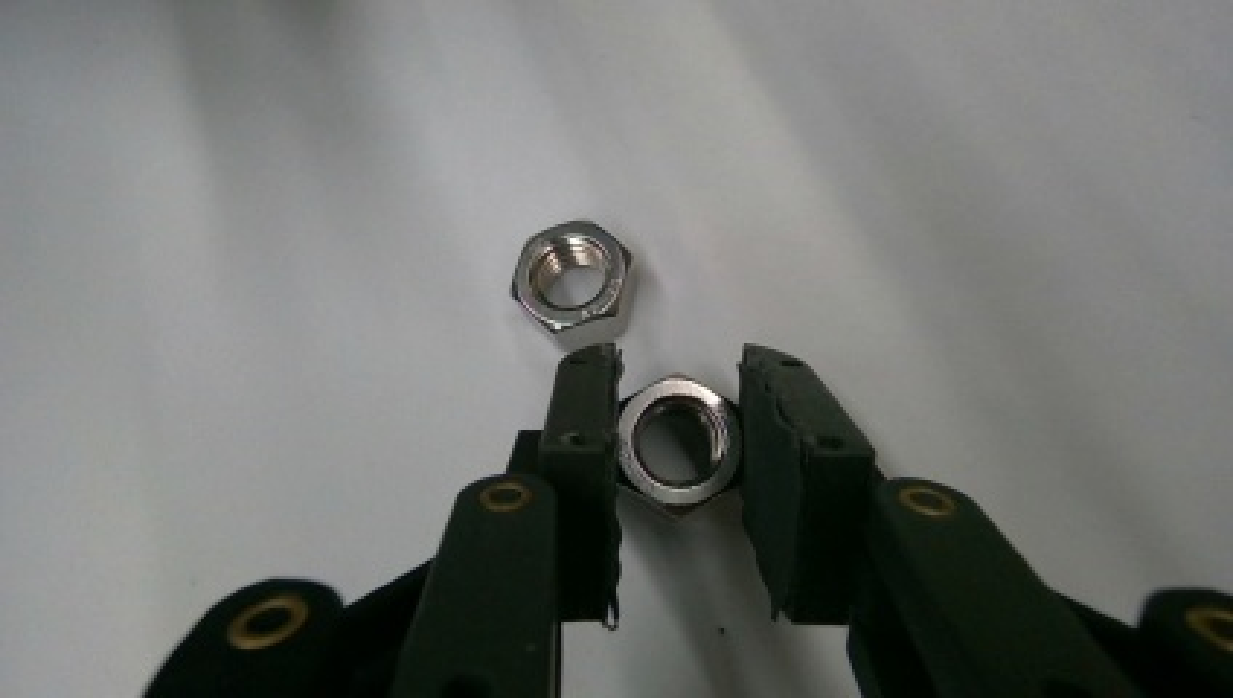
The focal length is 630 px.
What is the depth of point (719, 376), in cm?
12.0
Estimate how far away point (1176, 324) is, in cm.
11.4
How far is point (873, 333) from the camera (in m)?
0.120
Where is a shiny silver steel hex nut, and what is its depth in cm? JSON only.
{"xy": [571, 245], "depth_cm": 11.5}
